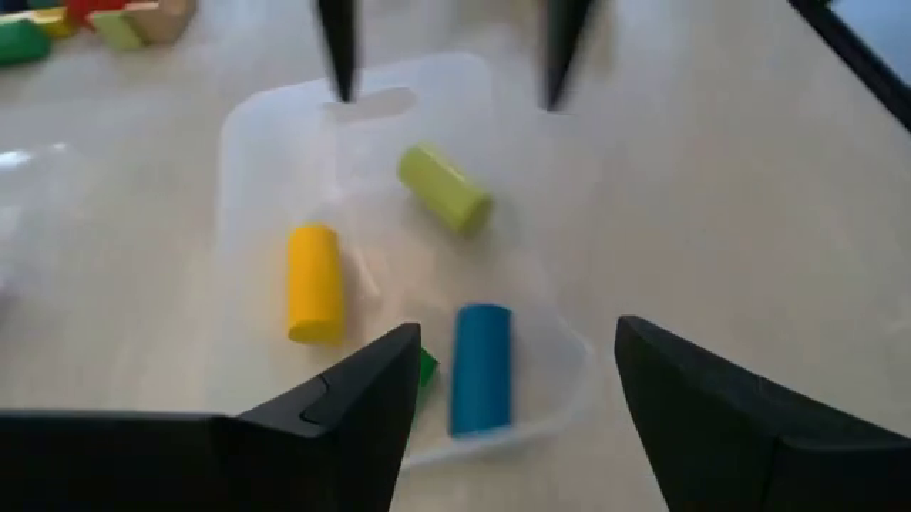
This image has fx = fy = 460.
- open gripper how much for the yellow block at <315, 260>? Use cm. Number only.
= 2.7
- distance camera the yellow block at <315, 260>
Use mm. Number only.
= 244
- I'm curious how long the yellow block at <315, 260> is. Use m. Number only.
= 0.065
